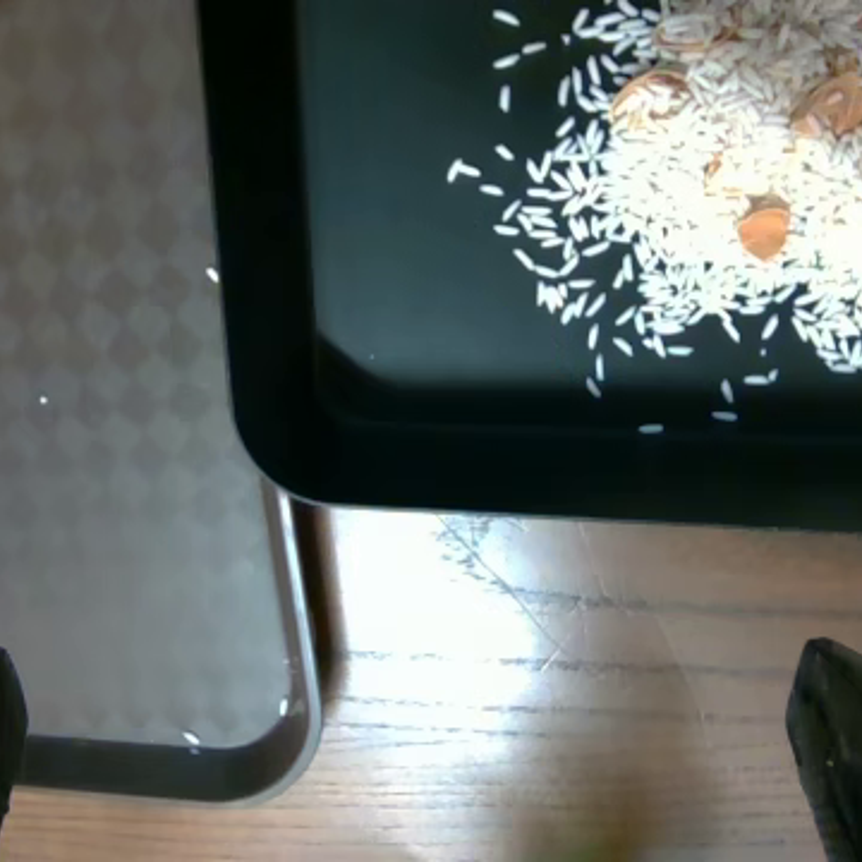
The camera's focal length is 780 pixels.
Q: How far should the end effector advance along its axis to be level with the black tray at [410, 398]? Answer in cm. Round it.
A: 14 cm
